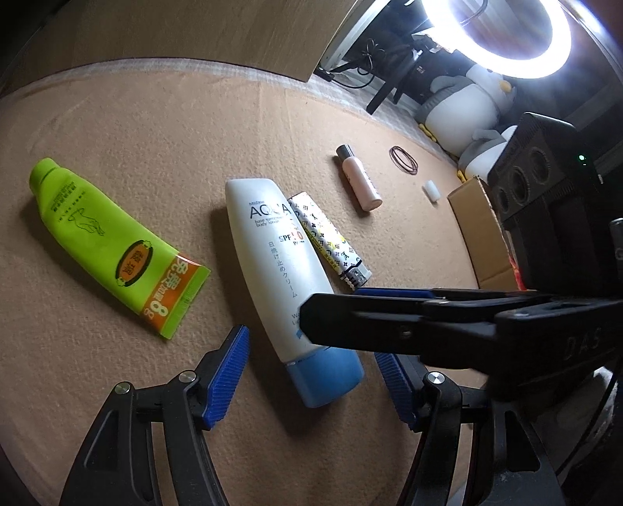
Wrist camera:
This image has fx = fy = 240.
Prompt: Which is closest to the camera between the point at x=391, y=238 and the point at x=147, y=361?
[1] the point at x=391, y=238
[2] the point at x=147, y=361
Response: 2

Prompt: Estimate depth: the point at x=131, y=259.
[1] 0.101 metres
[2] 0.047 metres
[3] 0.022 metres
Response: 1

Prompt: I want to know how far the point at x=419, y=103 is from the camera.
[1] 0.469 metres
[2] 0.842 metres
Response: 1

